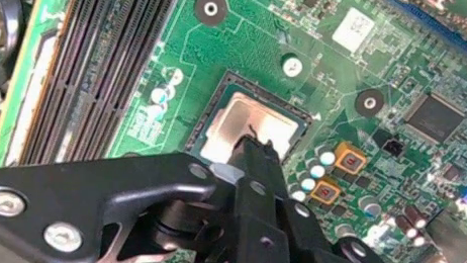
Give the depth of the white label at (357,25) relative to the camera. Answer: 152 mm
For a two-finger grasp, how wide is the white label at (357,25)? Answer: 11 mm
